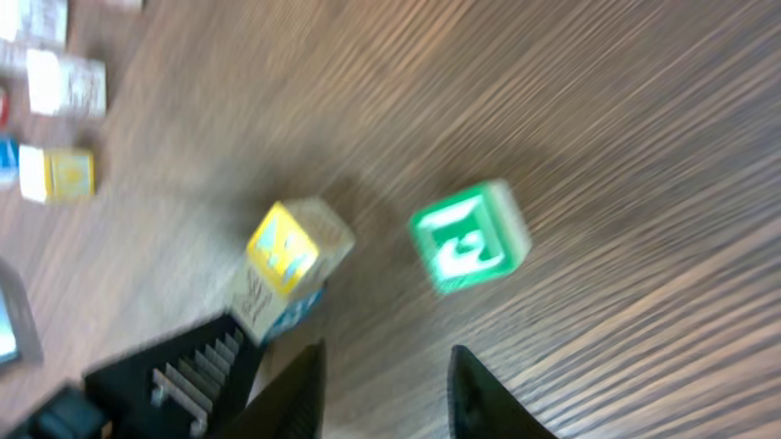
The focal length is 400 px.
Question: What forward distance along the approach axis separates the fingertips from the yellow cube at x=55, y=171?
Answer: 0.174 m

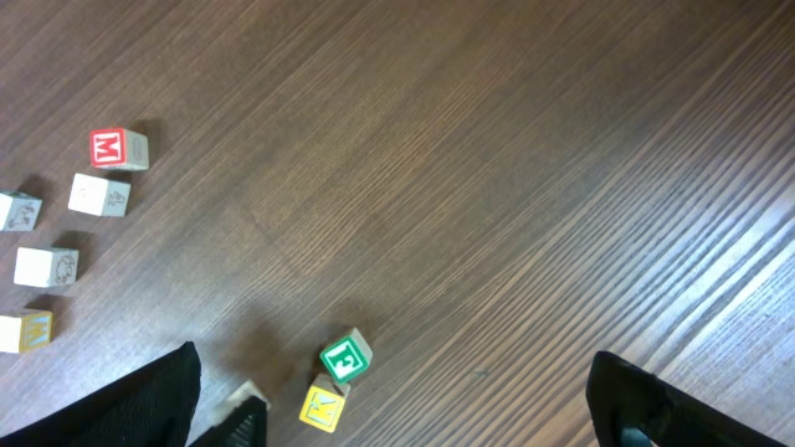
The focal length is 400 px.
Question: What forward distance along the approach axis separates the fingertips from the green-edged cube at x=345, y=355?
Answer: 0.172 m

